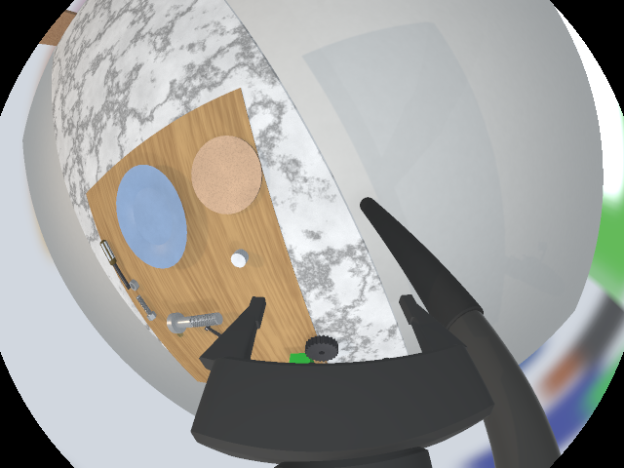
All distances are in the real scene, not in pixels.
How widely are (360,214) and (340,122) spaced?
0.508 m

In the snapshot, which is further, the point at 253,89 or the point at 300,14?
the point at 300,14

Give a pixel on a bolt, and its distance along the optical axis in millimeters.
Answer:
(192, 321), 276 millimeters

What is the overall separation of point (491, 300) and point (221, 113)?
88.61 inches

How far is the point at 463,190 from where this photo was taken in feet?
3.395

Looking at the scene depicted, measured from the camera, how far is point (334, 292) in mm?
272

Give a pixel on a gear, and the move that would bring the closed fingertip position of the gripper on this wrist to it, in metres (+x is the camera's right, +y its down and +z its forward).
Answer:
(322,348), offset (-0.001, 0.129, 0.142)

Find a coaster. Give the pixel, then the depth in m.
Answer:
[226,175], 0.215 m

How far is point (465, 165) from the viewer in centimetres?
97.7

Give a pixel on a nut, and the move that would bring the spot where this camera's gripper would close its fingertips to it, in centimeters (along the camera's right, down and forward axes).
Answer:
[134, 285], offset (-35.4, 4.5, 13.2)

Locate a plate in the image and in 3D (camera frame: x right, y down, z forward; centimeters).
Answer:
[151,216], at (-23.2, -2.5, 23.7)

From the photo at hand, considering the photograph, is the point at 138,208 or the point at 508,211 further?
the point at 508,211

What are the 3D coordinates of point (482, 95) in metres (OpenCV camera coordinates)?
(1.089, -0.889, 0.790)

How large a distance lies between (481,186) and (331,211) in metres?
1.364

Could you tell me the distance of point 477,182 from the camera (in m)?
1.007

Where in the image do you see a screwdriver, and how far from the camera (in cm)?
(112, 260), 26.4 cm

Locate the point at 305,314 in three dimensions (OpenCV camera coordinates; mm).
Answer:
(-9, 117, 287)

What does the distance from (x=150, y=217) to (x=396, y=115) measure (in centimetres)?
114.0

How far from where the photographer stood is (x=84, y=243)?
4.389ft

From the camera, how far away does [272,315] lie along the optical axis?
29.1cm

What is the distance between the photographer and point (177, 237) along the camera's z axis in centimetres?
23.8

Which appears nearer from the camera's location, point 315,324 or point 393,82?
point 315,324

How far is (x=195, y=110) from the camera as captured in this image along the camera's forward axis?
0.624 feet
